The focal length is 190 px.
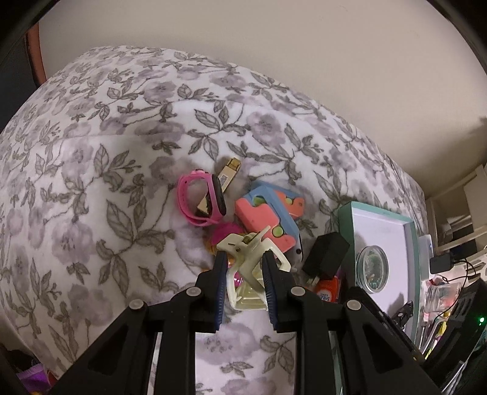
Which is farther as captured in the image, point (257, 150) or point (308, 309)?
point (257, 150)

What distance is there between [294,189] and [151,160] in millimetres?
196

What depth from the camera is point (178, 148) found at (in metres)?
0.229

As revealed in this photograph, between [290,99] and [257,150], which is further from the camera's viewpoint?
[290,99]

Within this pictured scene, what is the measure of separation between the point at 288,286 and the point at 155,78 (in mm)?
402

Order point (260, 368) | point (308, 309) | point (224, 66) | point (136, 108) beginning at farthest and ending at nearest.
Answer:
point (224, 66), point (136, 108), point (260, 368), point (308, 309)

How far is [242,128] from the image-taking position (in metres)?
0.269

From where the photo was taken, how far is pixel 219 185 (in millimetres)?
193

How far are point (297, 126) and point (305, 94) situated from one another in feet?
0.504

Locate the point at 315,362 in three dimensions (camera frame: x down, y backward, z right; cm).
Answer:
(4.8, -4.1, 2.3)

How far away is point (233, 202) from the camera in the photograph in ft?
0.727

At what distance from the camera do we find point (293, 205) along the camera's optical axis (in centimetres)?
21.8

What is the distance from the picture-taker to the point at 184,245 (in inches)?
7.48

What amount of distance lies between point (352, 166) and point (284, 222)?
0.765 feet

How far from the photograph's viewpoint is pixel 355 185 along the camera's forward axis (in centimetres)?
29.2

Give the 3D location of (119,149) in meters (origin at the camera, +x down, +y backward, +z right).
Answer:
(-0.082, -0.206, -0.170)

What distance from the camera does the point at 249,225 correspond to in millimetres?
183
